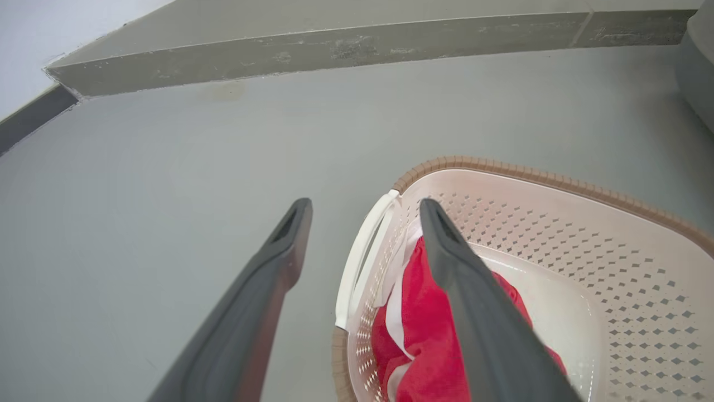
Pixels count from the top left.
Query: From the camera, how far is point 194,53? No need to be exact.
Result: 49 cm.
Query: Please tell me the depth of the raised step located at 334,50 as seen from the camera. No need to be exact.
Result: 50 cm.
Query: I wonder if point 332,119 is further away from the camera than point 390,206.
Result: Yes.
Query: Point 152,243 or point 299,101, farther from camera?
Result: Point 299,101.
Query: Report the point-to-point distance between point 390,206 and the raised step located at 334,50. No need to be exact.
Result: 39 cm.
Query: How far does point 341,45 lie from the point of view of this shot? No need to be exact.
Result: 49 cm.
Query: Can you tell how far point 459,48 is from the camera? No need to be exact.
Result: 51 cm.
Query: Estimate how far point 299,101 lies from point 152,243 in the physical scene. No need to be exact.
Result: 32 cm.
